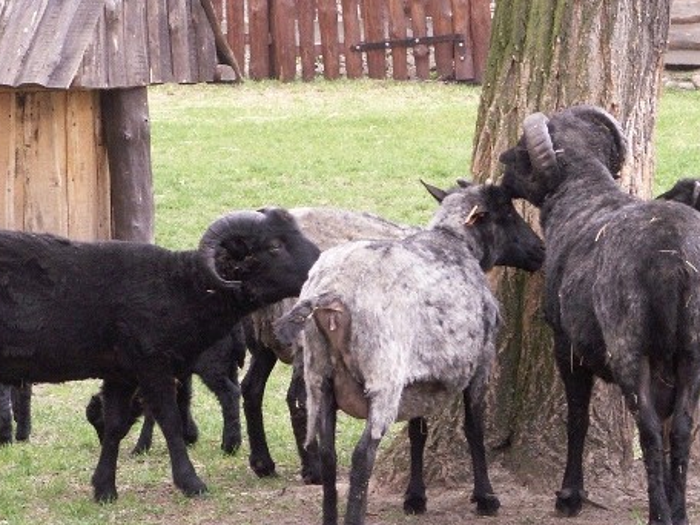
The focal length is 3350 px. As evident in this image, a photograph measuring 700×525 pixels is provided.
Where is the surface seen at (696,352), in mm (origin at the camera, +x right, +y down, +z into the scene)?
(1475, 382, 14249)

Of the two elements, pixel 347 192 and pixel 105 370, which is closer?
pixel 105 370

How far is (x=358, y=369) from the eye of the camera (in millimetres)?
14259

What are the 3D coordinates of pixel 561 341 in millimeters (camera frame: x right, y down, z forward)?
(979, 366, 15534)

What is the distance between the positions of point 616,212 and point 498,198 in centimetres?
107

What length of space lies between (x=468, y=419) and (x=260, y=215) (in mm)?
1708

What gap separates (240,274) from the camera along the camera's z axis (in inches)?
653

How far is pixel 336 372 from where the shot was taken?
1448 centimetres

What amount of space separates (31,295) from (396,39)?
1154 inches

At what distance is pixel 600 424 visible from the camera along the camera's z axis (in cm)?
1688

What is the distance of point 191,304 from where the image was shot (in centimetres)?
1664

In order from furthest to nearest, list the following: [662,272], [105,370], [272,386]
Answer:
[272,386], [105,370], [662,272]

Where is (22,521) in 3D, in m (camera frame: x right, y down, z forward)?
(-1.54, 1.22, 15.81)

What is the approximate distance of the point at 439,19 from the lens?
44886mm

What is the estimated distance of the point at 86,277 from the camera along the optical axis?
1645 cm

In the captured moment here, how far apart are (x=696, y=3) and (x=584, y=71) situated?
28.1 meters

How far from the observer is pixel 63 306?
53.4 ft

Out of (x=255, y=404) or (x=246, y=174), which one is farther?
(x=246, y=174)

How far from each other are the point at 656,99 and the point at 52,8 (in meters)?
9.19

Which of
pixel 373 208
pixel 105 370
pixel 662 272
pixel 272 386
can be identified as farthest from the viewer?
pixel 373 208

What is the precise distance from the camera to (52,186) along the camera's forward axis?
87.7 ft

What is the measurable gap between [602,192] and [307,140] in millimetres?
22349

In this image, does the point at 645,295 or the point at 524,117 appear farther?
the point at 524,117
